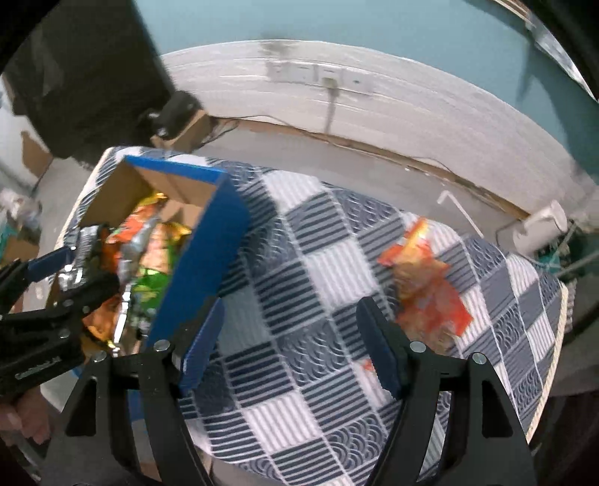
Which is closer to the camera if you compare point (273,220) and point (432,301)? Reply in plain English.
Out of point (273,220) and point (432,301), closest to the camera is point (432,301).
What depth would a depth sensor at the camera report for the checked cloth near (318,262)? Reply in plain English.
Along the camera's viewing axis, the checked cloth near (318,262) is 0.280 m out.
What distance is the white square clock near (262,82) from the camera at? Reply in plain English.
The camera can't see the white square clock from here.
